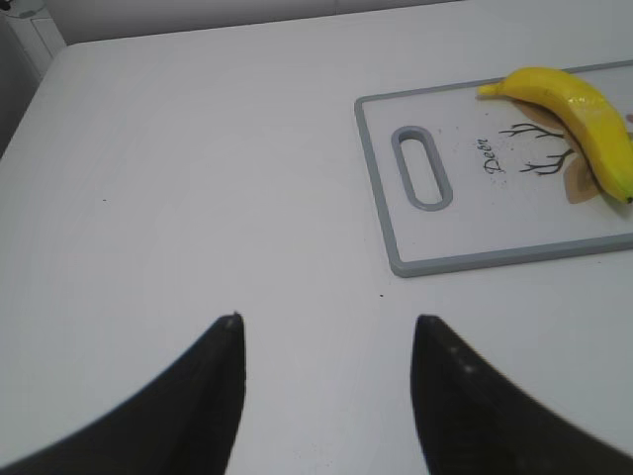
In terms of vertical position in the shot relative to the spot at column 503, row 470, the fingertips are further up.
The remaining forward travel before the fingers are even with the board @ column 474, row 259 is 251mm.
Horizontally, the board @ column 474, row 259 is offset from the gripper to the right.
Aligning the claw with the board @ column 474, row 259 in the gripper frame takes 119mm to the right and 89mm down.
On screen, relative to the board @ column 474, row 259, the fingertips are lower.
